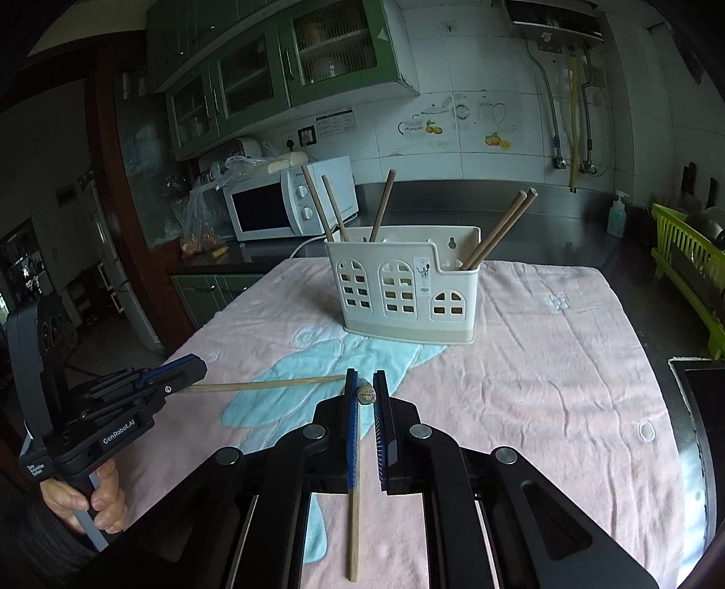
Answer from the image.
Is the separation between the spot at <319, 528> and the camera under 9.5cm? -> no
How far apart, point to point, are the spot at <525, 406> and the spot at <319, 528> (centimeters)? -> roughly 23.7cm
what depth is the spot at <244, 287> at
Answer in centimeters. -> roughly 91.5cm
